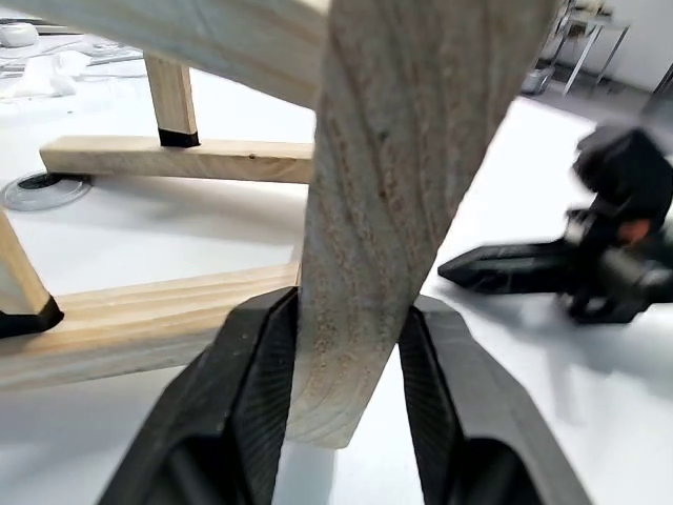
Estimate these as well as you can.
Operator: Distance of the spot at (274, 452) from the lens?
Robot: 0.072 metres
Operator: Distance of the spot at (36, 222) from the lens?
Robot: 0.214 metres
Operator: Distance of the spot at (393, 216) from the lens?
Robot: 0.067 metres
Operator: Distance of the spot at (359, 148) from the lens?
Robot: 0.061 metres
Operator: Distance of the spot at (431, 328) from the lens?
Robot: 0.072 metres
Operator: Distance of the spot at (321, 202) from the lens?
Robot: 0.067 metres
